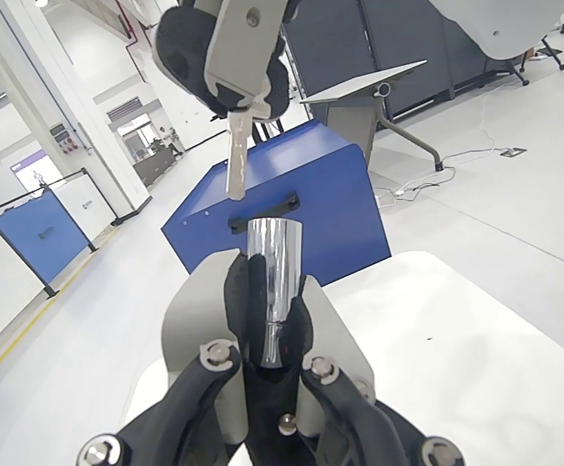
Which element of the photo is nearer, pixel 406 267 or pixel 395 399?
pixel 395 399

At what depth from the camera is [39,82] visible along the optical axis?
4743 millimetres

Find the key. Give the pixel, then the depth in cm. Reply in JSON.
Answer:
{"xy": [237, 152], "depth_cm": 14.4}

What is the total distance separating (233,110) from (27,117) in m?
6.271

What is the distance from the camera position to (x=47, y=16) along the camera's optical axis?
5.838m

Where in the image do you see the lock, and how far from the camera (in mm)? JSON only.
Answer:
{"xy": [273, 254], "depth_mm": 111}

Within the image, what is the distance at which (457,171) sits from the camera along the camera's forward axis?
240.1cm

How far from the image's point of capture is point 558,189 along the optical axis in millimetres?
1726

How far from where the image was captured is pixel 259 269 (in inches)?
4.33

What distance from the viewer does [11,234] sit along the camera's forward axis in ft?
12.180

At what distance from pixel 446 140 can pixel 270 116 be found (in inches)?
131.67

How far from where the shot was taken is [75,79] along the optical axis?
17.264 ft

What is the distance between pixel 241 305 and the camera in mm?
105

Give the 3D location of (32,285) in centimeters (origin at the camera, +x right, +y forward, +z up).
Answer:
(-291.3, 365.0, -58.2)

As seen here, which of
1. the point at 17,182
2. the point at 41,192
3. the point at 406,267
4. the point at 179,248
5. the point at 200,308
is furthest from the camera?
the point at 17,182

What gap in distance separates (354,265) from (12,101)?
6.059 meters

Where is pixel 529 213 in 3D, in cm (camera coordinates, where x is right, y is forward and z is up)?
(121.4, 163.6, 9.6)

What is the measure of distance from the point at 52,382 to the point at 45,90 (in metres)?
4.540

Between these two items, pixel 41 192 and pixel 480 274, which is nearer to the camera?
pixel 480 274
